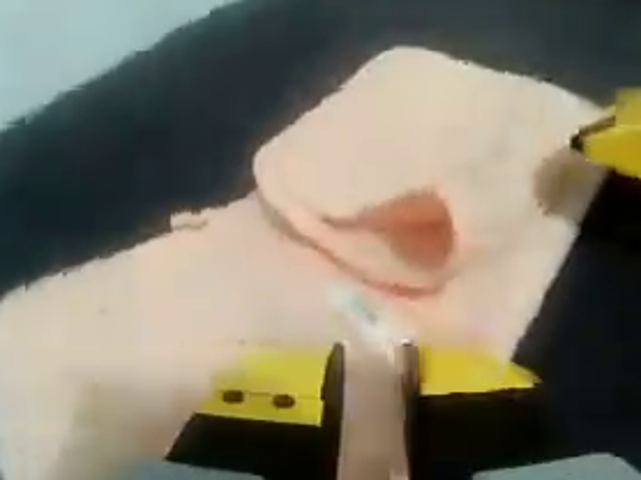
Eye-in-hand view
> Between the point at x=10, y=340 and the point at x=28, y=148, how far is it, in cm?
Around 19 centimeters, point to point.
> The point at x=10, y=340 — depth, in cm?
19 centimeters, roughly.
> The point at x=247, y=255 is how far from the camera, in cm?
Maybe 23 centimeters.
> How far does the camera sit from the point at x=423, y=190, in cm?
Maybe 25 centimeters.
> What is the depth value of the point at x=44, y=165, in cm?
It's about 31 centimeters away.
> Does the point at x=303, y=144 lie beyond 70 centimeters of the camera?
no
